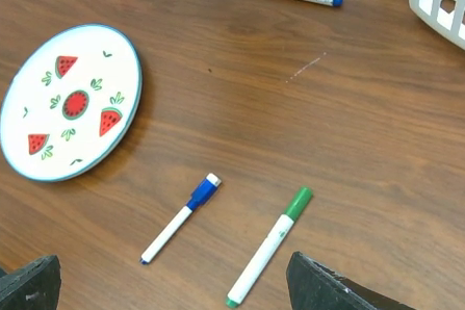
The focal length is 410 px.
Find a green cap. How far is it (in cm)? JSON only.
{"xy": [300, 200], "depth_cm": 35.6}
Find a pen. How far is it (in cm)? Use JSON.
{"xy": [286, 221], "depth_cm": 35.5}
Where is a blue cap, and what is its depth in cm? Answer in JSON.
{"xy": [210, 184], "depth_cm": 39.0}
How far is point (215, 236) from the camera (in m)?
0.387
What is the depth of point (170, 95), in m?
0.453
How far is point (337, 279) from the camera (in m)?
0.115
